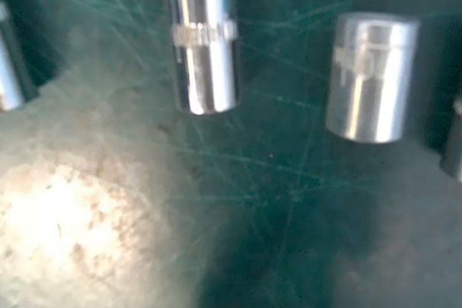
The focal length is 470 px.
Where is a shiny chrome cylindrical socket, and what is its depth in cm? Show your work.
Position in the image: (375, 39)
Endpoints: (331, 72), (410, 83)
Apparent size = sqrt((410 - 331)^2 + (83 - 72)^2) = 80 px
Real size: about 1.3 cm
Distance = focal length * real size / apparent size = 470 * 1.3 / 80 = 7.6 cm
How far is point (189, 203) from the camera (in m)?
0.094
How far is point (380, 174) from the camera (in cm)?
9.3
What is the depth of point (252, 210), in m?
0.095
